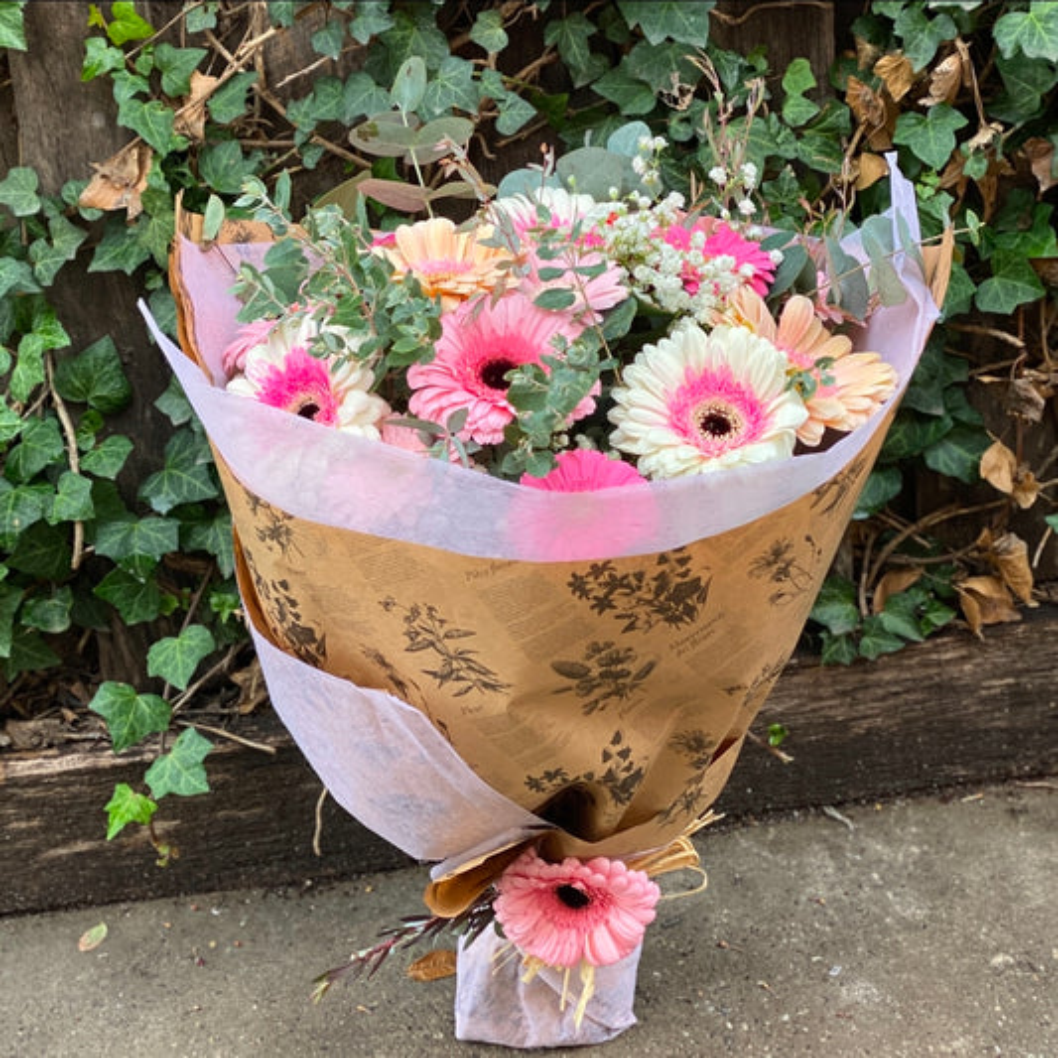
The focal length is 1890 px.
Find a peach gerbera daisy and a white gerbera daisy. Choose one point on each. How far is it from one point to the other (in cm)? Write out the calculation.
Peach gerbera daisy: pixel (822, 364), depth ≈ 99.3 cm
White gerbera daisy: pixel (705, 403), depth ≈ 97.0 cm
Gap in the image plane ≈ 6.8 cm
Depth gap = 99.3 - 97.0 = 2.3 cm
Straight-line distance = √(gap in the image plane² + depth gap²) = √(6.8² + 2.3²) = 7.2 cm
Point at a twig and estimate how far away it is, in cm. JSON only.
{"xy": [68, 455], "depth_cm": 143.8}
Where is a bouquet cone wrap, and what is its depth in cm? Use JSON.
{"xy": [519, 612], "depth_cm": 96.2}
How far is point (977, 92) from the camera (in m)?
1.402
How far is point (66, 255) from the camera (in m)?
1.380
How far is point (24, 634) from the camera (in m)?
1.489
